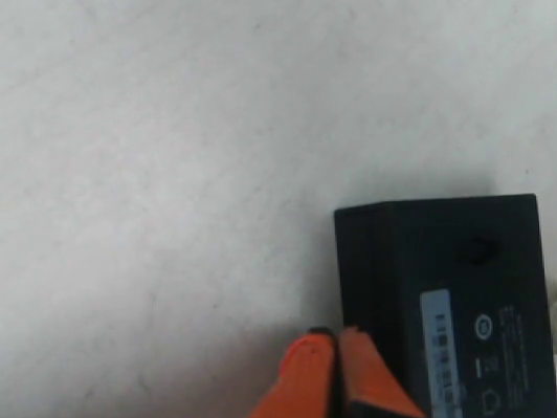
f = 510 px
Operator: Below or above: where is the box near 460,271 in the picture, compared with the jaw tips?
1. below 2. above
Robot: 2
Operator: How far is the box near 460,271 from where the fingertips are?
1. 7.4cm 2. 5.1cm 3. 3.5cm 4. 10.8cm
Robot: 3
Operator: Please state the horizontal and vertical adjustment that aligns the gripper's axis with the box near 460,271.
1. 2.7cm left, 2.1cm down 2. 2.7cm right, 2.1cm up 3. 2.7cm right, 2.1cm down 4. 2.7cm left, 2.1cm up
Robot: 2
